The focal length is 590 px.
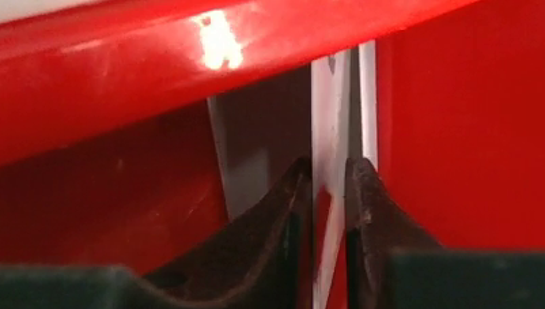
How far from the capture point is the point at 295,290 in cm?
11.2

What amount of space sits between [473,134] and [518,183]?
0.056 feet

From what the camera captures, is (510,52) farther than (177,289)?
Yes

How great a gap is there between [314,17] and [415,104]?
108 mm

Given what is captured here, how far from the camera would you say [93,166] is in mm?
138

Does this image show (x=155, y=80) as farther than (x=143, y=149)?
No

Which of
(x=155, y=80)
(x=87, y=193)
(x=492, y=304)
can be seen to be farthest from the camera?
(x=87, y=193)

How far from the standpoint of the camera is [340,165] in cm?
14.9

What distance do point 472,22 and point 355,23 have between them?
8.1 centimetres

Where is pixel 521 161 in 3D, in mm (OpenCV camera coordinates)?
(62, 2, 141)

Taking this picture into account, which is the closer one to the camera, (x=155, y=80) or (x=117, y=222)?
(x=155, y=80)

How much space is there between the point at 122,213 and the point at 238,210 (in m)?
0.03

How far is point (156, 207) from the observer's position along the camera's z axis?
15.4 cm

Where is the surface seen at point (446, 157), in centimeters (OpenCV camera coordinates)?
(5.0, 0.1, 16.4)

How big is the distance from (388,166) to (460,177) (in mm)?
30

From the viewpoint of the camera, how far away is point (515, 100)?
136 millimetres

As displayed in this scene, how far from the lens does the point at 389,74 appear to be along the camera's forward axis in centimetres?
17.3

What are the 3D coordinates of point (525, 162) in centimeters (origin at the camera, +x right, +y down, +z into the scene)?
(6.3, 0.2, 14.0)

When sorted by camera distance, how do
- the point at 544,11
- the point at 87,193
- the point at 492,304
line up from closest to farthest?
the point at 492,304 → the point at 544,11 → the point at 87,193

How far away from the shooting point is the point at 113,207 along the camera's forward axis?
5.74 inches

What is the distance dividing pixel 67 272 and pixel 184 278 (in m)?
0.04

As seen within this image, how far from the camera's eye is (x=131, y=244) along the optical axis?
6.06 inches

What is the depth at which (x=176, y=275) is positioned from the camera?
0.265 ft
